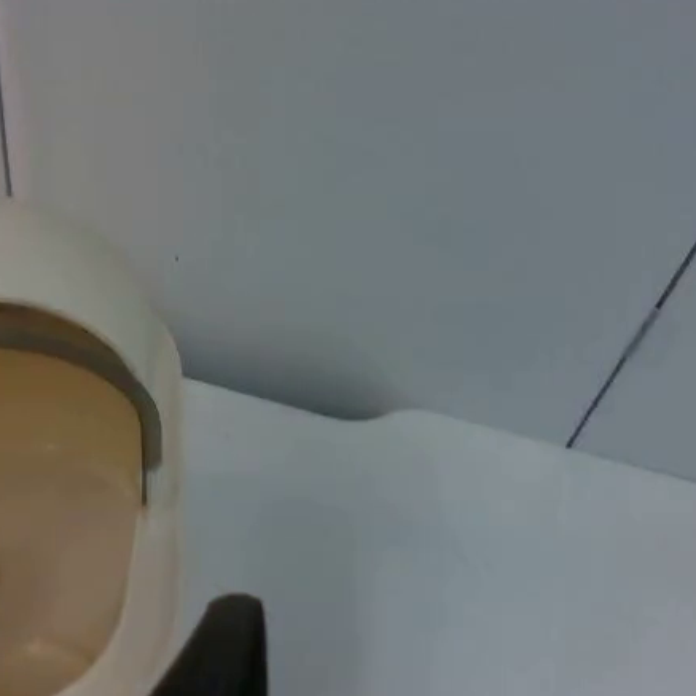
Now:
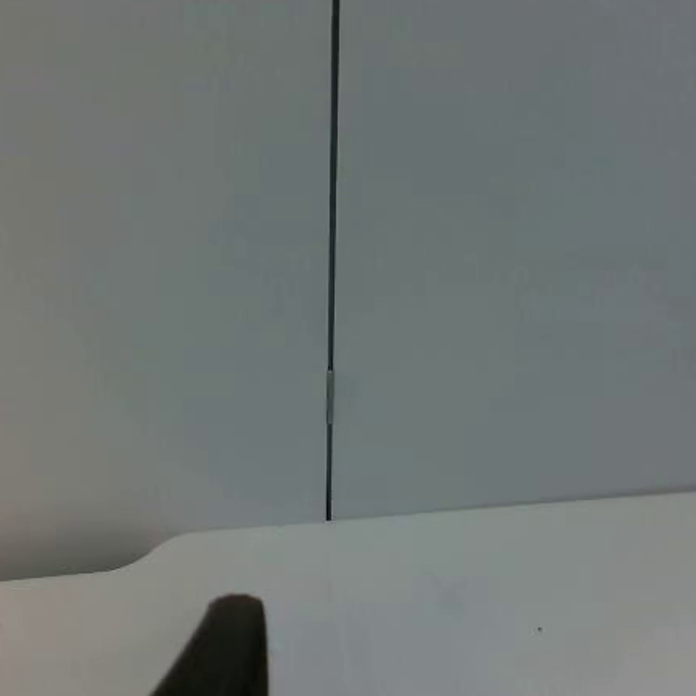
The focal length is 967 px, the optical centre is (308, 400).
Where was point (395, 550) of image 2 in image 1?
[630, 503]
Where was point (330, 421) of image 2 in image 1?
[627, 357]
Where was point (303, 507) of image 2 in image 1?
[552, 425]
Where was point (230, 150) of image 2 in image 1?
[690, 47]
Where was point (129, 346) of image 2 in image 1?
[467, 216]
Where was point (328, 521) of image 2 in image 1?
[569, 449]
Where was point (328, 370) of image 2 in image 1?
[656, 308]
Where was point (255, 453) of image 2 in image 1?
[533, 360]
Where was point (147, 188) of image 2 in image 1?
[577, 60]
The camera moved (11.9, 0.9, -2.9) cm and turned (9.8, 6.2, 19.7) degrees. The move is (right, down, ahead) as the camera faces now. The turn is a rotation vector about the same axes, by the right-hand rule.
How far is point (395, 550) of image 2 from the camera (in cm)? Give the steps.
Match in image 1: (630, 503)
Lens distortion: small
With the camera's turn undone = (630, 503) rotated by (-9.8, -6.2, -19.7) degrees = (569, 568)
Parallax in x = 569 - 395 = 174 px
Pixels from centre = 569 - 308 = 261 px
Depth = (focal length * move right - pixels from centre * move ahead) / parallax = (967 * 11.9 - 261 * (-2.9)) / 174 = (11507.3 - (-756.9)) / 174 = 12264.2 / 174 = 70.5 cm
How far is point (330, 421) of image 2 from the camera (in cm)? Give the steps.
Match in image 1: (627, 357)
Lens distortion: small
With the camera's turn undone = (627, 357) rotated by (-9.8, -6.2, -19.7) degrees = (512, 434)
Parallax in x = 512 - 330 = 182 px
Pixels from centre = 512 - 308 = 204 px
Depth = (focal length * move right - pixels from centre * move ahead) / parallax = (967 * 11.9 - 204 * (-2.9)) / 182 = (11507.3 - (-591.6)) / 182 = 12098.9 / 182 = 66.5 cm
